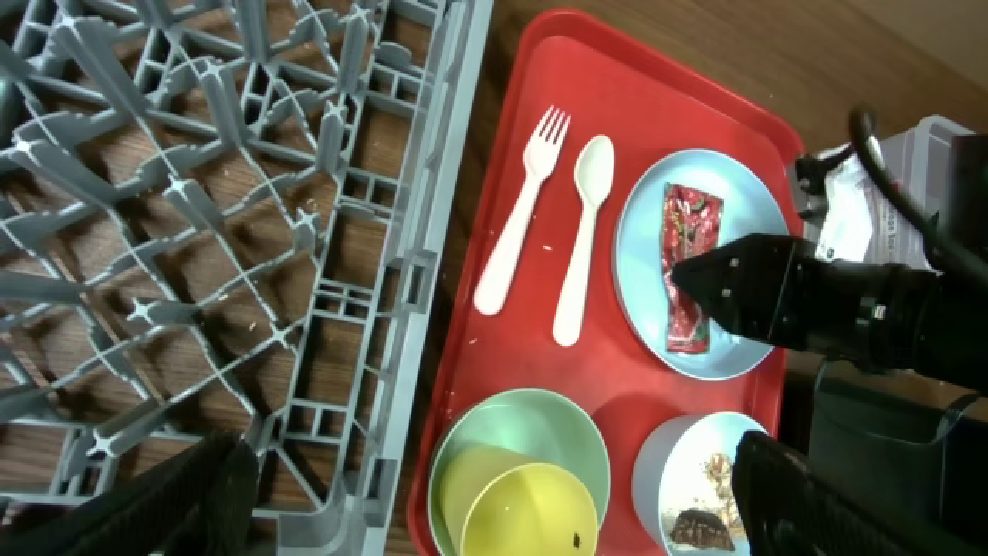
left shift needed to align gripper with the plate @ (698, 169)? no
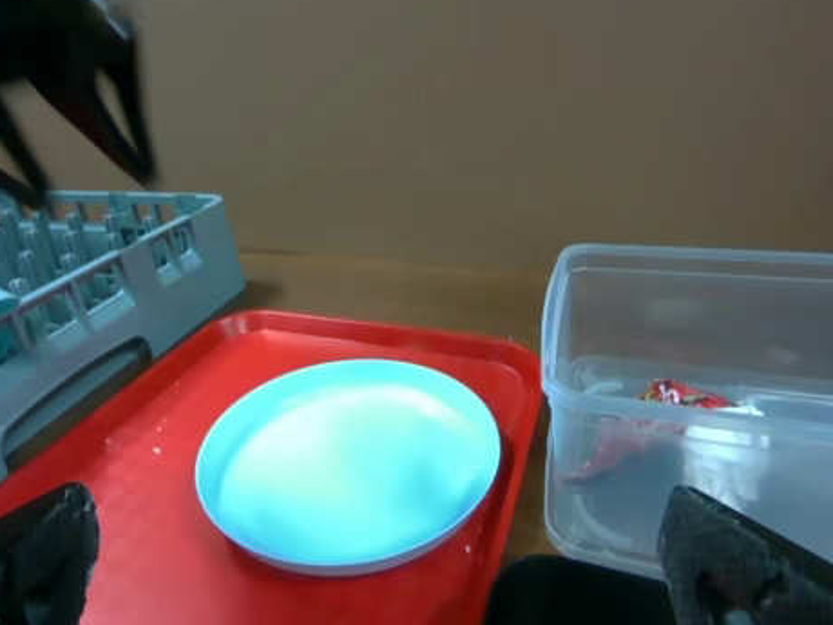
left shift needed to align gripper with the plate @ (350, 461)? yes
